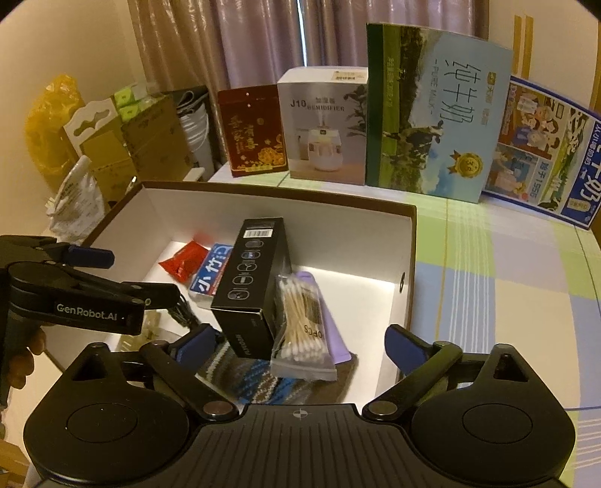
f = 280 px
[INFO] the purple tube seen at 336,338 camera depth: 26.4 cm
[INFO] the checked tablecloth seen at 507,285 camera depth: 30.2 cm
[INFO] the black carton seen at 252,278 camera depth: 23.5 cm
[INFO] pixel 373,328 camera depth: 29.0 cm
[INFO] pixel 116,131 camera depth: 77.8 cm
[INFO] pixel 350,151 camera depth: 42.1 cm
